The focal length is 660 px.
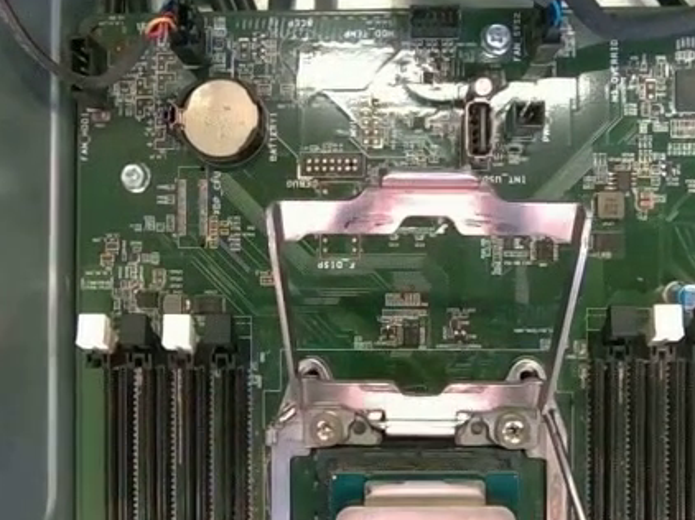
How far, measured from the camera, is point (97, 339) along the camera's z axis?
156mm

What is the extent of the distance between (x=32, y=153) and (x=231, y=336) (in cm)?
6.6

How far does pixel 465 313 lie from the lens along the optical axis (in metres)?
0.167

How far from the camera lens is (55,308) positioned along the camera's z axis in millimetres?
170

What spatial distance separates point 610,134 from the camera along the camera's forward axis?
0.167m

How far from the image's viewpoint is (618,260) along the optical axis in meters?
0.164

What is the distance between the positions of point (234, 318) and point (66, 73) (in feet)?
0.229

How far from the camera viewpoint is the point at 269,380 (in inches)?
6.68

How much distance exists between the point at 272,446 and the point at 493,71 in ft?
0.369

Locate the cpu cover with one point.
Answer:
(430, 209)

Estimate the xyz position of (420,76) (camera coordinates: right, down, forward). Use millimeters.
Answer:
(19, -48, 172)

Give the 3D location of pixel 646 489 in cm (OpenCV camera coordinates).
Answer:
(7.6, 5.8, 15.8)

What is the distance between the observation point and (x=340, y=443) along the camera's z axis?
162 mm

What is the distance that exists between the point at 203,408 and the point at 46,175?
0.071m

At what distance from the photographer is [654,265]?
16.3 cm
